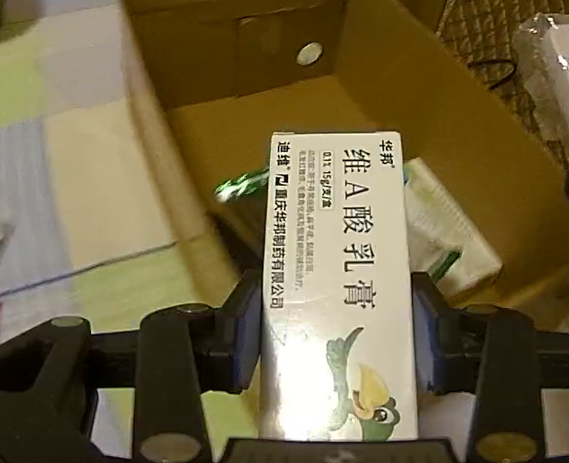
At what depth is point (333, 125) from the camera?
51.7 cm

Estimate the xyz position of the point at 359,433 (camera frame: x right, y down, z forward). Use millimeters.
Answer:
(16, 47, 126)

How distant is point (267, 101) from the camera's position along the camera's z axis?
52.7 centimetres

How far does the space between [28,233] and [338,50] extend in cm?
33.2

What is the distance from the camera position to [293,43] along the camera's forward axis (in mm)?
504

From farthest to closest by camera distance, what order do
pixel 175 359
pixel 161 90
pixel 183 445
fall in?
pixel 161 90
pixel 175 359
pixel 183 445

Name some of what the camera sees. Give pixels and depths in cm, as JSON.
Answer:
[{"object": "tabletop", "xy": [60, 162], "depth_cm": 45.6}, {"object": "cardboard box", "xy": [229, 16], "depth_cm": 45.0}, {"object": "white carton", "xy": [337, 255], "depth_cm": 14.4}]

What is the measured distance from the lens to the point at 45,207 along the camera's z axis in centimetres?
42.8

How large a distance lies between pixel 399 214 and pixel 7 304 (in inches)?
12.84

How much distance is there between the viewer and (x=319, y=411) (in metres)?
0.13

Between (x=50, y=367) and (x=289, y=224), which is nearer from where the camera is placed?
(x=50, y=367)

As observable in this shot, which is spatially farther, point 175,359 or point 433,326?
point 433,326

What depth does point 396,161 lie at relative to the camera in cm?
15.3

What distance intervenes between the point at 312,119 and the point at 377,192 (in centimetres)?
38.1

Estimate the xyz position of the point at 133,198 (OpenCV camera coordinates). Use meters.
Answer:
(-0.120, -0.024, 0.444)

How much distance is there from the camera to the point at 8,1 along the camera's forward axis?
0.59 m

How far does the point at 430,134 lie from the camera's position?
0.44 metres

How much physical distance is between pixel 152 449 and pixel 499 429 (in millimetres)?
43
